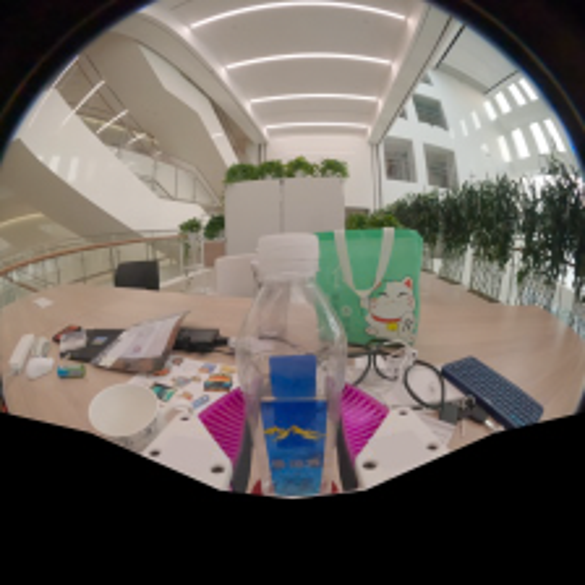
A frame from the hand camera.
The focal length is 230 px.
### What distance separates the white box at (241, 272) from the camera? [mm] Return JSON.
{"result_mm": 981}

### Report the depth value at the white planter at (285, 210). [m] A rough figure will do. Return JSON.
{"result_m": 2.72}

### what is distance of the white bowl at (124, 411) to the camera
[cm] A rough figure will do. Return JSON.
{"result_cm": 15}

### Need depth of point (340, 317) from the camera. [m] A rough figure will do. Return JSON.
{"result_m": 0.50}

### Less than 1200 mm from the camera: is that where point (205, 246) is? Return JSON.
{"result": false}

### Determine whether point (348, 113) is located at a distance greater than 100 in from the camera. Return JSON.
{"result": true}

